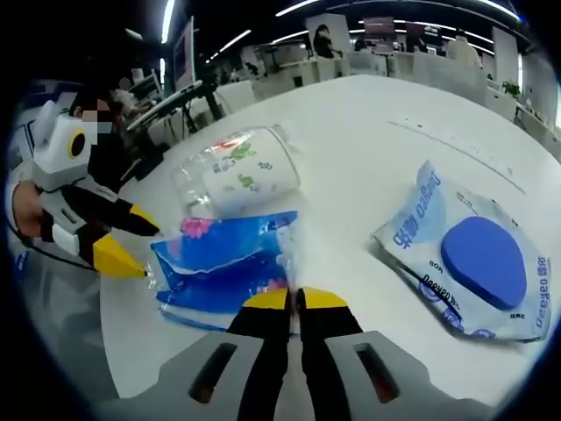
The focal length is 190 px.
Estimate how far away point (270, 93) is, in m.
4.190
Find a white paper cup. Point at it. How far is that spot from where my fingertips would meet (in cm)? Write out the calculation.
Where the fingertips would meet: at (306, 280), depth ≈ 12.8 cm
White paper cup: at (254, 170), depth ≈ 16.1 cm
Forward = object depth - fingertip depth = 16.1 - 12.8 = 3.3 cm
Right of the fingertips ≈ -4.3 cm
Down from the fingertips ≈ -8.6 cm
Distance = √(forward² + right² + down²) = √(3.3² + (-4.3)² + (-8.6)²) = 10.2 cm
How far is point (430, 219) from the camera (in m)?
0.124
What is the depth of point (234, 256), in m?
0.129
